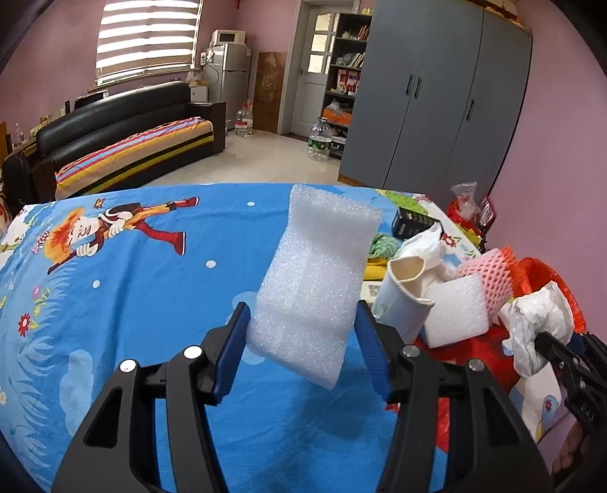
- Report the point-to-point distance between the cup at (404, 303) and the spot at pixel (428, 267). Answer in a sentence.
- The distance is about 0.101 metres.
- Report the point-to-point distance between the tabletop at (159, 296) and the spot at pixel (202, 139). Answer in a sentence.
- The distance is about 2.064 metres.
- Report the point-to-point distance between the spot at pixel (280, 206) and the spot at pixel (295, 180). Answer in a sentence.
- The distance is about 1.559 metres.
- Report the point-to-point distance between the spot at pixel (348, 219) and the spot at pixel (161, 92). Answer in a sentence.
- The distance is about 2.673 metres.
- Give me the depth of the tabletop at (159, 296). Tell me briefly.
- Somewhere near 0.221 metres.
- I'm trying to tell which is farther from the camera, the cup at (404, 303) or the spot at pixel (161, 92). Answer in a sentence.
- It would be the spot at pixel (161, 92).
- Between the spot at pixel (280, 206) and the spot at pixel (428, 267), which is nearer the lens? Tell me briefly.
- Should be the spot at pixel (428, 267).
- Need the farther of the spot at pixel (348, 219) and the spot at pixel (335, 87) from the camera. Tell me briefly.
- Farther: the spot at pixel (335, 87)
